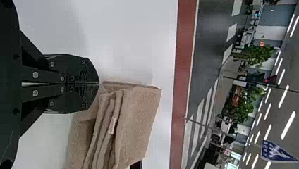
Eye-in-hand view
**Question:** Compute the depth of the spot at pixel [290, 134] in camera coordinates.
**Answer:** 16.5 feet

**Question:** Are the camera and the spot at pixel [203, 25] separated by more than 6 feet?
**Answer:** yes

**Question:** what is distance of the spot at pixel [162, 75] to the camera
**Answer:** 1.5 feet

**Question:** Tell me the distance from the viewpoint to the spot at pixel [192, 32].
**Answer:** 9.3 feet

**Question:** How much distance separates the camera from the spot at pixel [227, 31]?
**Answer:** 18.3 feet

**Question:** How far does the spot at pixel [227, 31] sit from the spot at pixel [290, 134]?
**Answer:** 13.4 feet

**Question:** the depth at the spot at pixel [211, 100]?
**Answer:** 20.0 feet

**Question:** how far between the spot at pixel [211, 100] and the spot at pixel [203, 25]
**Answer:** 12.2 feet

